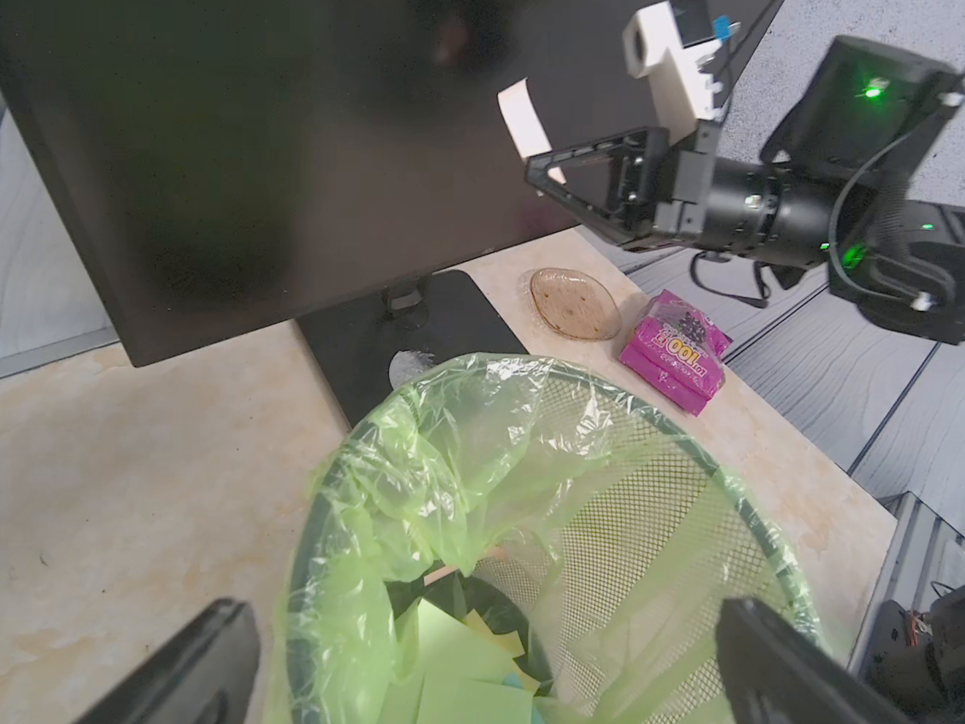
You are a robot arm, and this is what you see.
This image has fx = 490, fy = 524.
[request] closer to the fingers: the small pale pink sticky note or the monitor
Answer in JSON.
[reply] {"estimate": "monitor"}
